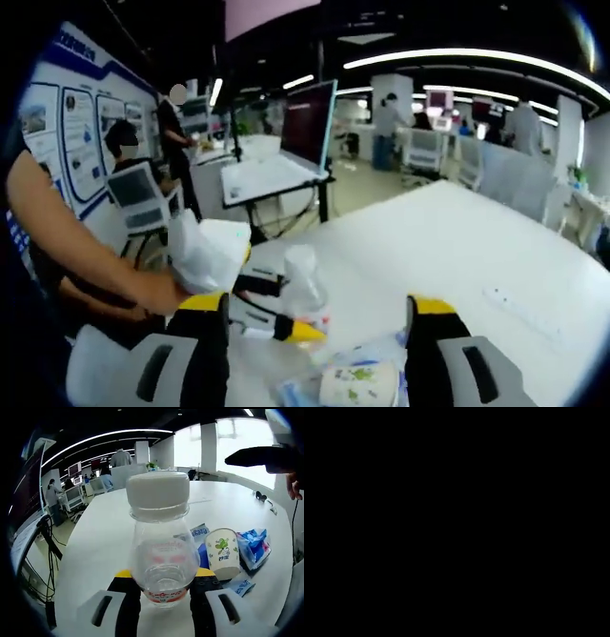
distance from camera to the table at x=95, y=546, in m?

~0.245 meters

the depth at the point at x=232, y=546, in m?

~0.136 meters

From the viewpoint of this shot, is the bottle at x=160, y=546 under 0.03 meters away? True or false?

false

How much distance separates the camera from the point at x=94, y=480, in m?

~1.777 meters

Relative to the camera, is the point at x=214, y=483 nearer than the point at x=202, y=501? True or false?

false

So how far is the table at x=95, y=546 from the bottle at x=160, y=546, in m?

~0.277 meters

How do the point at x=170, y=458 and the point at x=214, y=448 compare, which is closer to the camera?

the point at x=214, y=448

